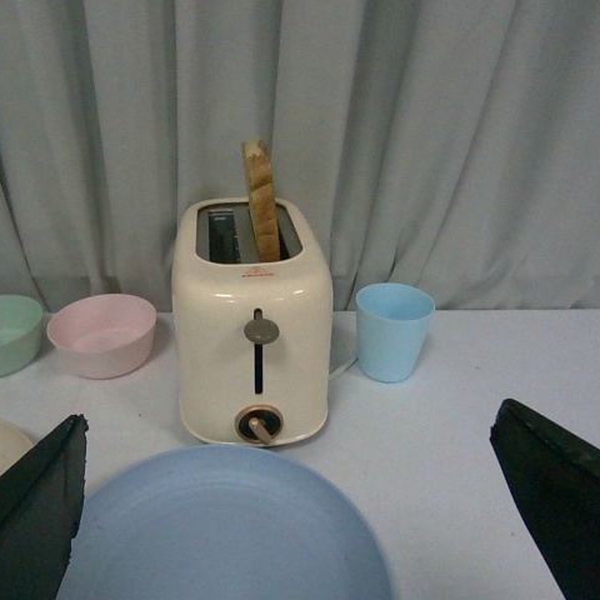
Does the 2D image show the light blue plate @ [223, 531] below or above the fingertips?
Below.
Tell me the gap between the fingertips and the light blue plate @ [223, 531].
0.295 meters.
